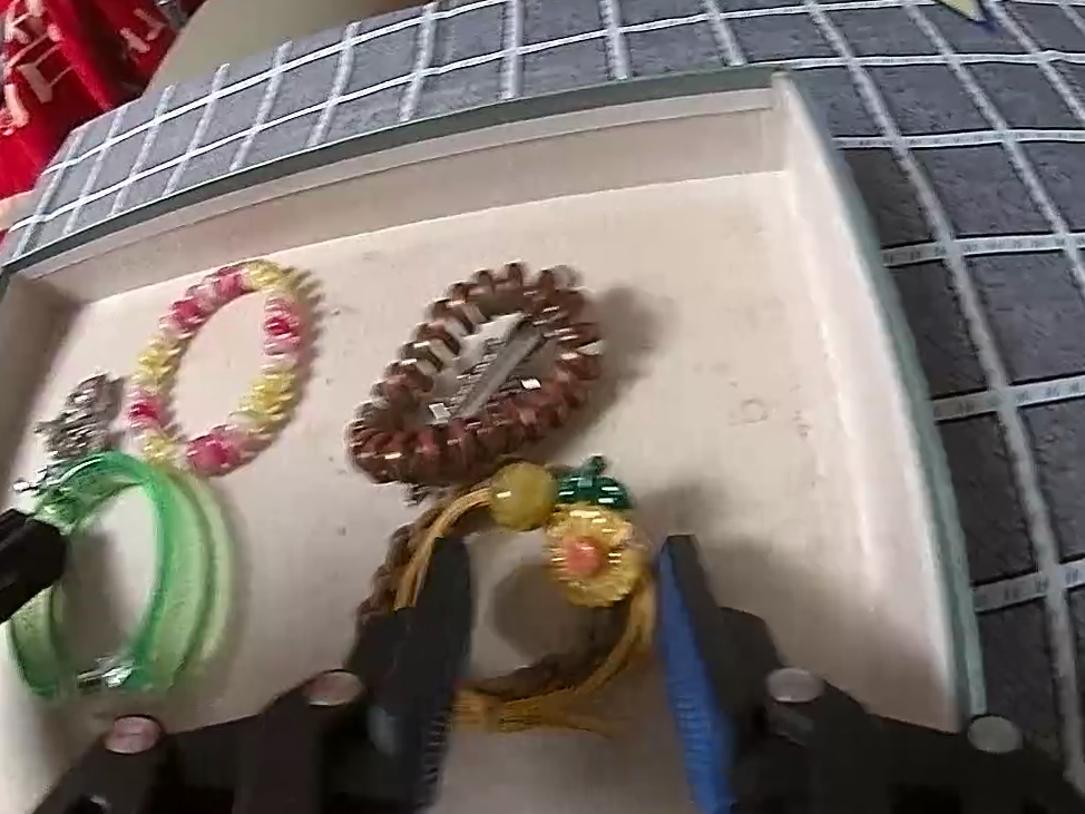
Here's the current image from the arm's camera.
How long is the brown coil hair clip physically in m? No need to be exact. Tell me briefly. In real life, the brown coil hair clip is about 0.06m long.
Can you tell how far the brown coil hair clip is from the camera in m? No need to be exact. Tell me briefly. The z-distance from the camera to the brown coil hair clip is 0.14m.
